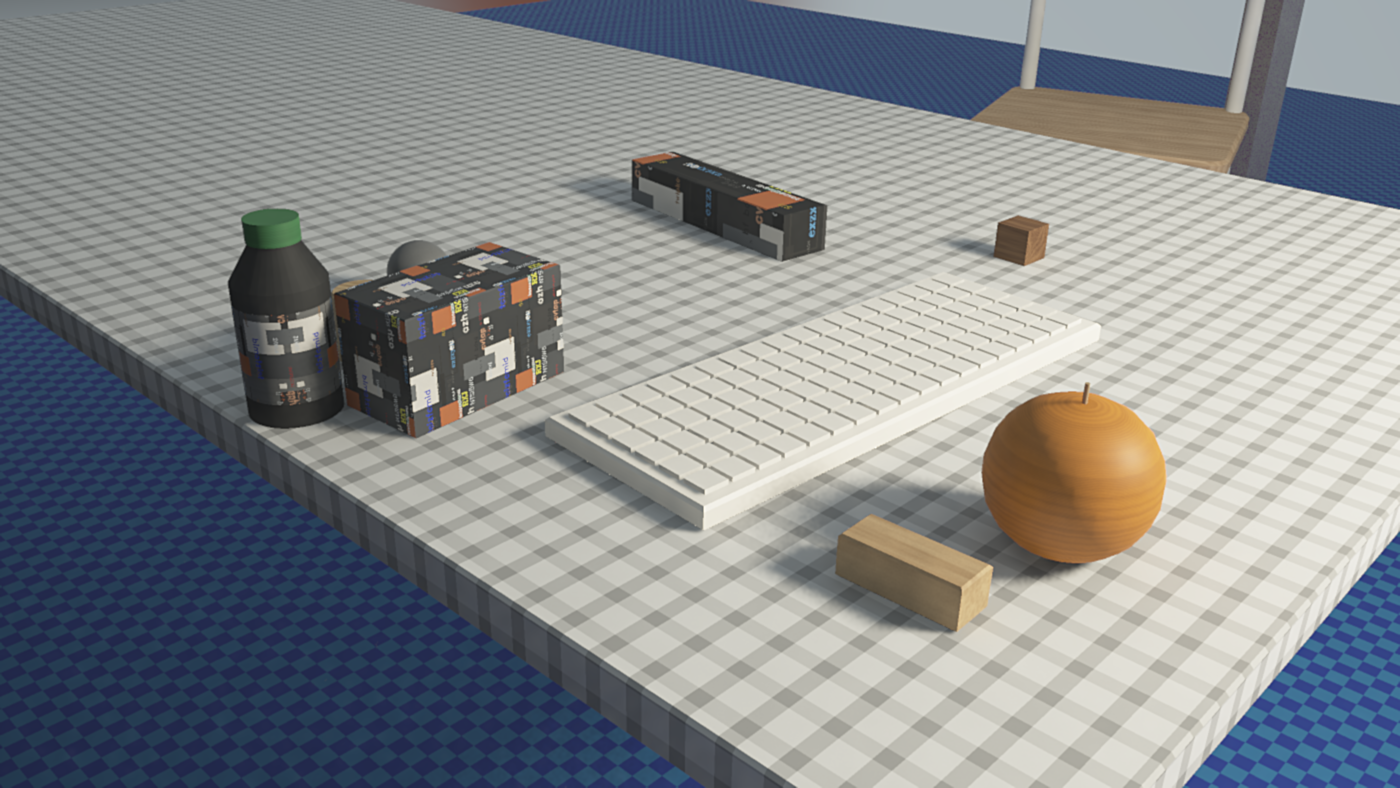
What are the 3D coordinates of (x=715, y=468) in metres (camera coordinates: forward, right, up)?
(0.636, 0.008, -0.038)

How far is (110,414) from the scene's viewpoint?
212.9 cm

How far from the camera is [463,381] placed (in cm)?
71.0

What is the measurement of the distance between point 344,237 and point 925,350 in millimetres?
487

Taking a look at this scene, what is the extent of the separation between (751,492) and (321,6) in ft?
5.420

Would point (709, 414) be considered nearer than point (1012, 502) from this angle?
No

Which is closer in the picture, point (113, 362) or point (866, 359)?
point (866, 359)

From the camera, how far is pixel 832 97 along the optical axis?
1.474 metres

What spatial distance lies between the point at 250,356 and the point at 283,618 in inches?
40.46

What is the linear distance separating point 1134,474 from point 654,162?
0.614 m

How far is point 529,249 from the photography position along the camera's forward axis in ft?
3.210

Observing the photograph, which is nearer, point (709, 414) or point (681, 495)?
point (681, 495)

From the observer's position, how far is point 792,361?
75.5cm

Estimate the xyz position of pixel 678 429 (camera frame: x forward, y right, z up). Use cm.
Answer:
(67.4, -1.2, -1.9)

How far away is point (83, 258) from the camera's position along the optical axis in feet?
3.097

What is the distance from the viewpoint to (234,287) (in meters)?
0.674

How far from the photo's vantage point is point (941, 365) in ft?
2.476
